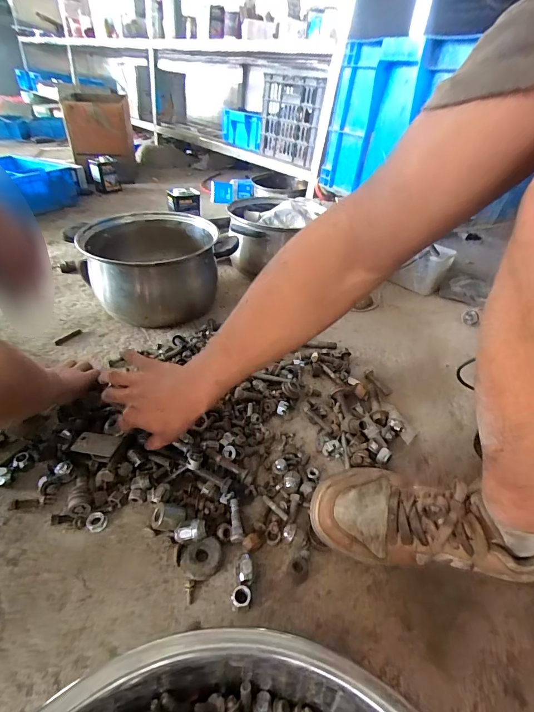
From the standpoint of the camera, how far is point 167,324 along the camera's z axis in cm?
72.5

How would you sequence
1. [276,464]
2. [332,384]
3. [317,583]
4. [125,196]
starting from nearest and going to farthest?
[317,583]
[276,464]
[332,384]
[125,196]

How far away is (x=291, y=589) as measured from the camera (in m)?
0.37

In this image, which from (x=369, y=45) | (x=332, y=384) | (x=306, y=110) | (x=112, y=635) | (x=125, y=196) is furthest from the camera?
(x=125, y=196)

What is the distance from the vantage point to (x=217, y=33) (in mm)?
1566

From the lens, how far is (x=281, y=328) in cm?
30.6

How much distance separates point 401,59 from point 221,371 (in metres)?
0.76

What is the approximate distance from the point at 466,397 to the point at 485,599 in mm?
323

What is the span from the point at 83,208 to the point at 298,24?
1056mm

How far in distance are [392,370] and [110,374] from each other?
19.67 inches

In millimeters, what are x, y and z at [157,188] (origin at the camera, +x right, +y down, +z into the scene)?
(-526, -800, 1666)

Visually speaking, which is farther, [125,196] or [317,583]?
[125,196]

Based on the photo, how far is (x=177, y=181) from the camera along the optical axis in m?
1.81

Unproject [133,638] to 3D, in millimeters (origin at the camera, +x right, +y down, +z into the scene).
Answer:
(-127, 267, 330)

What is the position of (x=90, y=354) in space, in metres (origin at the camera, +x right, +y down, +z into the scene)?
(-0.328, -0.003, 0.647)

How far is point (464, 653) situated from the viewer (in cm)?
34.2

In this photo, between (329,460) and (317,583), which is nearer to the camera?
(317,583)

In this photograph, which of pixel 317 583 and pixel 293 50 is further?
pixel 293 50

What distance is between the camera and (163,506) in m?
0.40

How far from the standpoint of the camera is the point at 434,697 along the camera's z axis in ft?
1.03

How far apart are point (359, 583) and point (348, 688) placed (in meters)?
0.17

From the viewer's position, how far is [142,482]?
1.418ft

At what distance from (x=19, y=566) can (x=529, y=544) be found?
0.50 m
